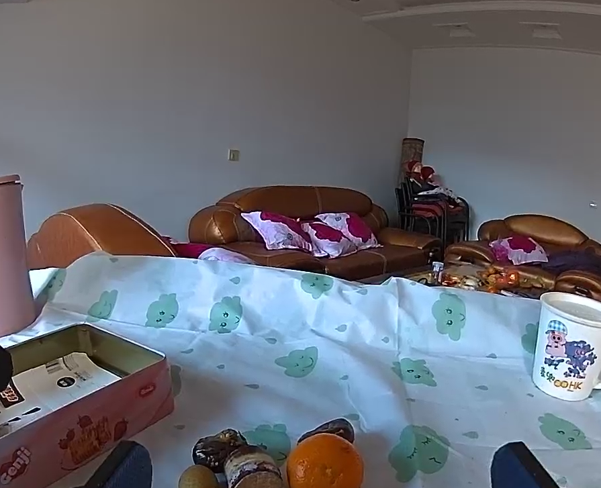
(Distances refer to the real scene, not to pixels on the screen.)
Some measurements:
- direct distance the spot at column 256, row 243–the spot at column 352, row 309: 2.25 m
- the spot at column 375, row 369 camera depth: 0.39 m
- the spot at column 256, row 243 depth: 2.72 m
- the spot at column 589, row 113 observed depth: 3.40 m
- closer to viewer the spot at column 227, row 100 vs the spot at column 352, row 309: the spot at column 352, row 309
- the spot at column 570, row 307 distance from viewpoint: 0.38 m
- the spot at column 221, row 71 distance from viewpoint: 2.98 m
